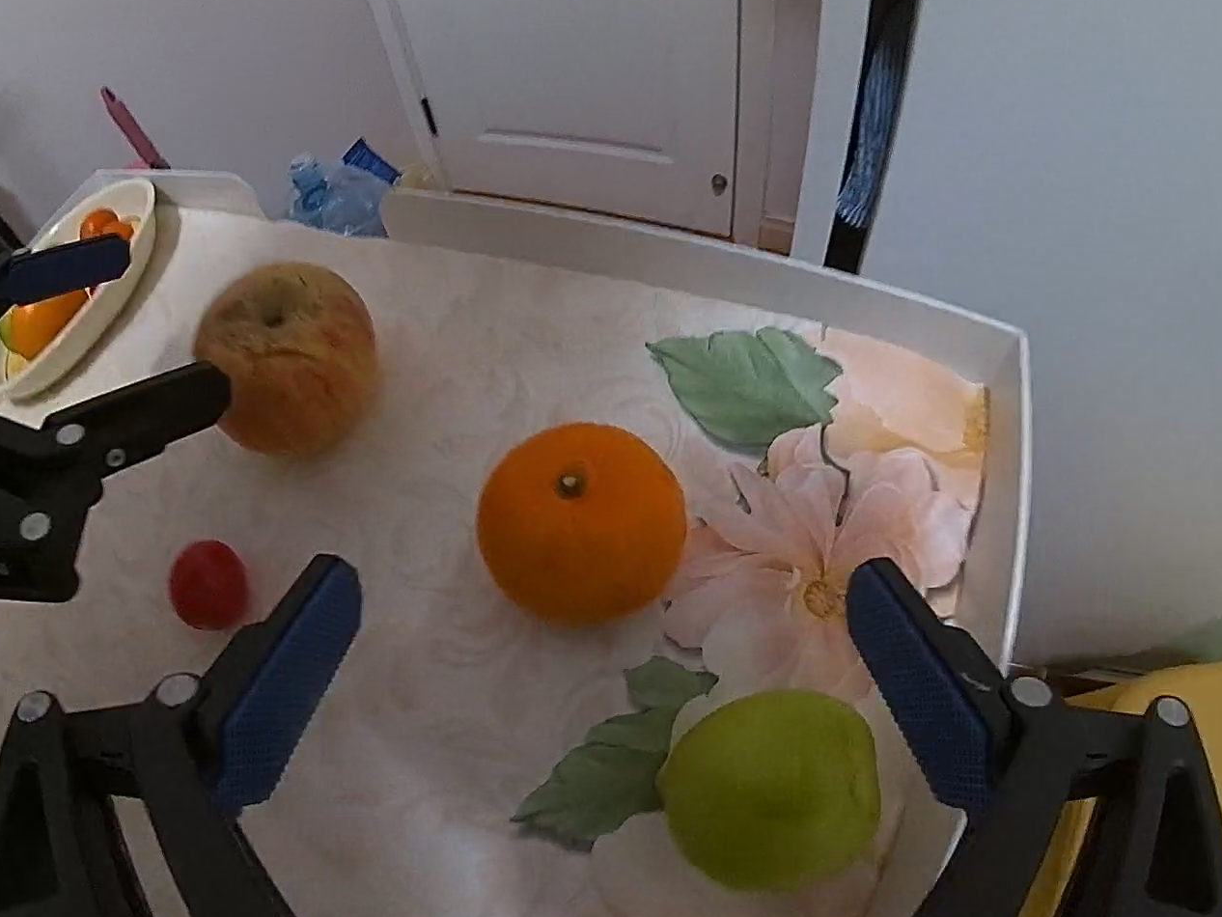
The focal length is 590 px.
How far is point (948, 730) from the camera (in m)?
0.063
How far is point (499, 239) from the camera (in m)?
0.229
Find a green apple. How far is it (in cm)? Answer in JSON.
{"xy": [771, 799], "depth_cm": 9.1}
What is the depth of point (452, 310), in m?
0.230
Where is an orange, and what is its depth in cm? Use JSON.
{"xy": [584, 524], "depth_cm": 13.6}
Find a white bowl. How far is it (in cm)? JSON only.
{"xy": [133, 198], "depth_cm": 31.2}
